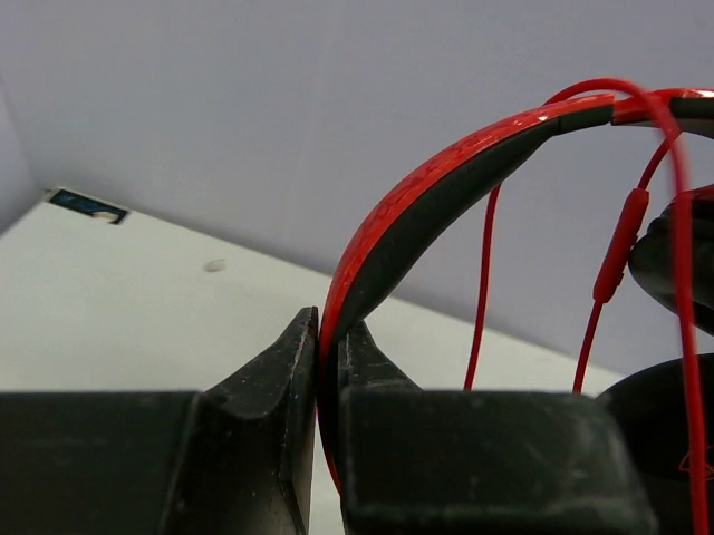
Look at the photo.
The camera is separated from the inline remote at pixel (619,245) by 15 cm.
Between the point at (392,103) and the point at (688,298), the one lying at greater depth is the point at (392,103).
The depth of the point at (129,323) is 54 cm.
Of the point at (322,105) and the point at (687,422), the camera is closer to the point at (687,422).
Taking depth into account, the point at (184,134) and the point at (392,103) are 27 cm apart.
